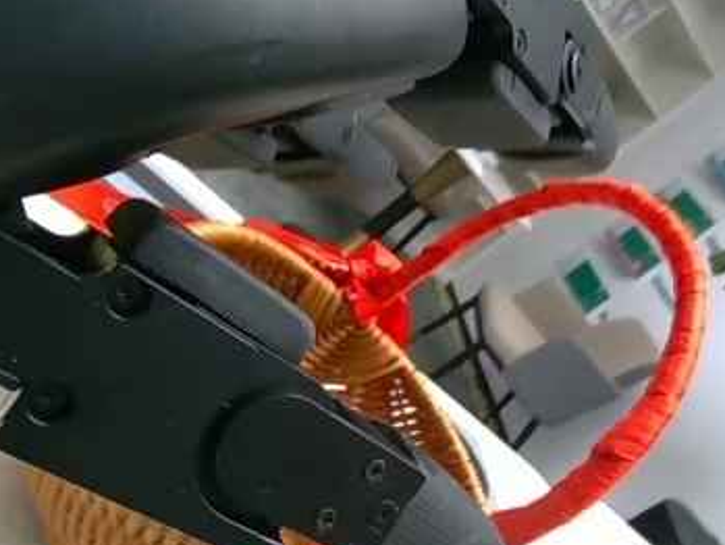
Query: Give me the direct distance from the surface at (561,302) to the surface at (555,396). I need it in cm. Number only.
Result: 59.1
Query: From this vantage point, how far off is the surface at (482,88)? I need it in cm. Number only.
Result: 12.6
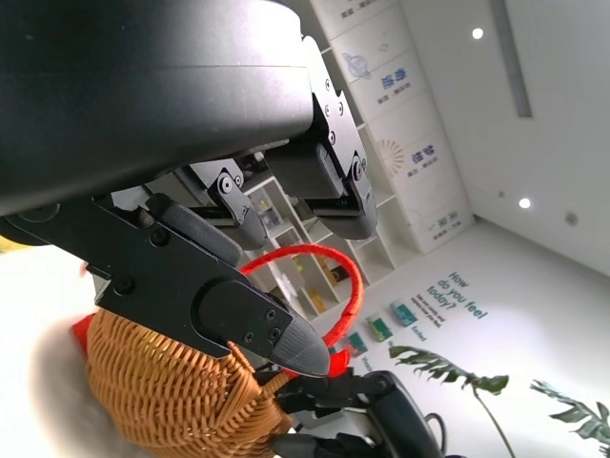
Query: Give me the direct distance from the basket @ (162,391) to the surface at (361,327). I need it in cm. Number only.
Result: 363.7
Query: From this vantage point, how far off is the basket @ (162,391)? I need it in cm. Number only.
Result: 23.8
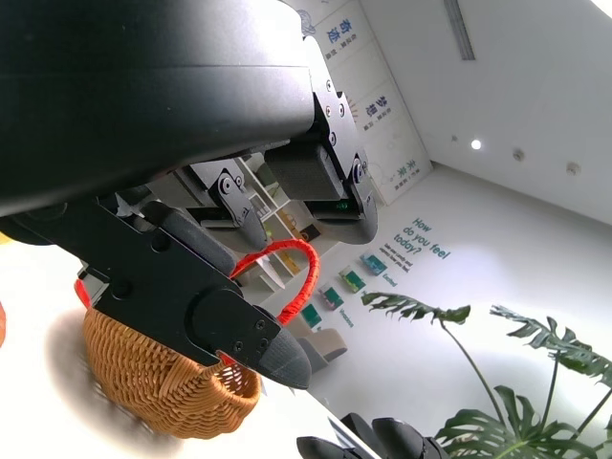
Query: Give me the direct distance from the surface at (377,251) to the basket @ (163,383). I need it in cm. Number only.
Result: 365.5
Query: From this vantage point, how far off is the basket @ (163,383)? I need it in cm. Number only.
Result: 28.2
